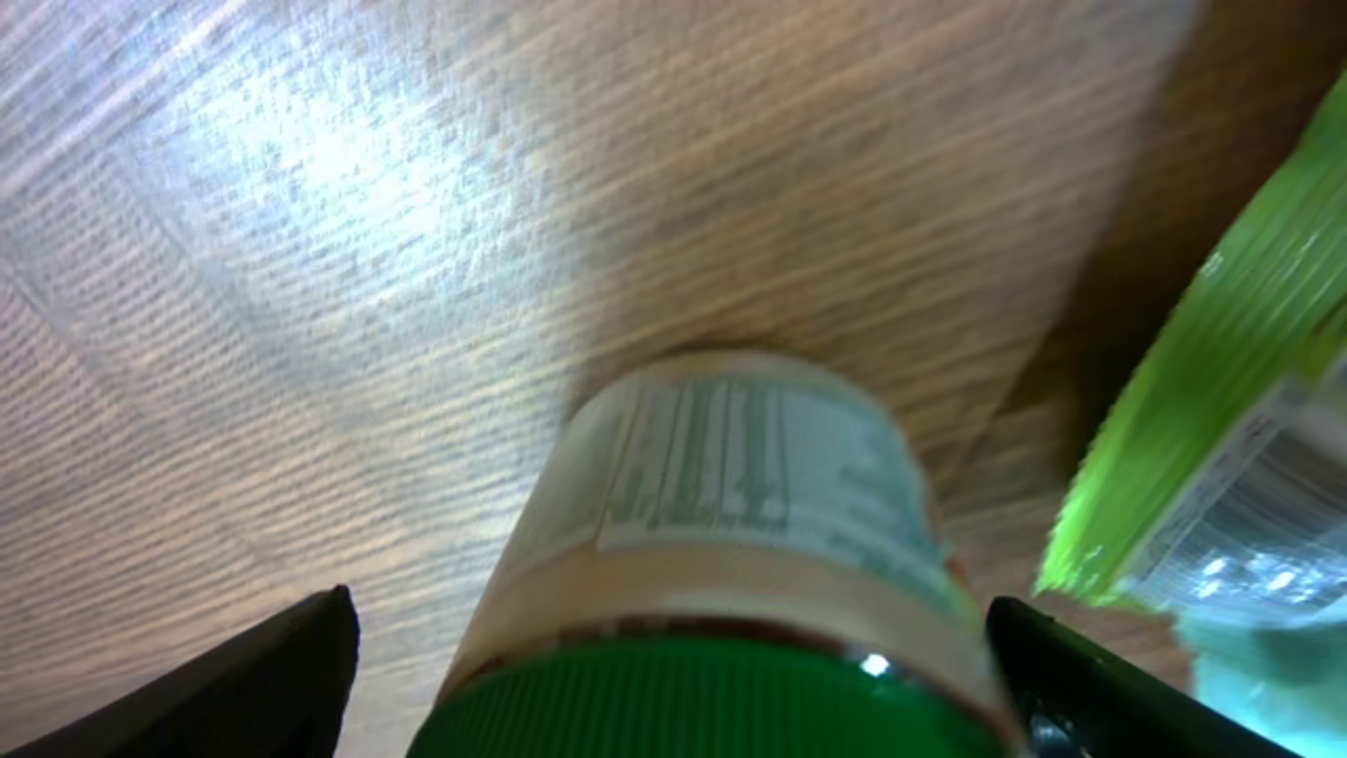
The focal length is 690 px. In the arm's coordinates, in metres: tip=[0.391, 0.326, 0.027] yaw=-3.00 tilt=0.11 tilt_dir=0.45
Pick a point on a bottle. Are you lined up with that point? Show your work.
Bottle: at (727, 506)
Spot straight below the gripper: (689, 475)
Offset right in the picture ≈ 0.008 m
Offset up in the picture ≈ 0.025 m (measured parallel to the ground, though from here the point appears below the landing spot)
Picture right, in the arm's axes = (cos(yaw), sin(yaw)) = (cos(-3.00), sin(-3.00)) = (-0.990, -0.141)
Picture up, in the arm's axes = (-sin(yaw), cos(yaw)) = (0.141, -0.990)
Move = offset right × picture right + offset up × picture up = 0.008 × (-0.990, -0.141) + 0.025 × (0.141, -0.990) = (-0.004, -0.026) m
Target = tip + move = (0.391, 0.326) + (-0.004, -0.026) = (0.387, 0.300) m
Length of the move = √((-0.004)² + (-0.026)²) = 0.026 m
Lined up (within 0.02 m)? 0.026 ≥ 0.02, so no
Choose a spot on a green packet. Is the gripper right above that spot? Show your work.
Green packet: at (1200, 401)
Spot straight below the gripper: (689, 475)
Offset right in the picture ≈ 0.071 m
Offset up in the picture ≈ 0.030 m
Picture right, in the arm's axes = (cos(yaw), sin(yaw)) = (cos(-3.00), sin(-3.00)) = (-0.990, -0.141)
Picture up, in the arm's axes = (-sin(yaw), cos(yaw)) = (0.141, -0.990)
Move = offset right × picture right + offset up × picture up = 0.071 × (-0.990, -0.141) + 0.030 × (0.141, -0.990) = (-0.066, -0.040) m
Target = tip + move = (0.391, 0.326) + (-0.066, -0.040) = (0.325, 0.286) m
Length of the move = √((-0.066)² + (-0.040)²) = 0.077 m
Lined up (within 0.02 m)? 0.077 ≥ 0.02, so no
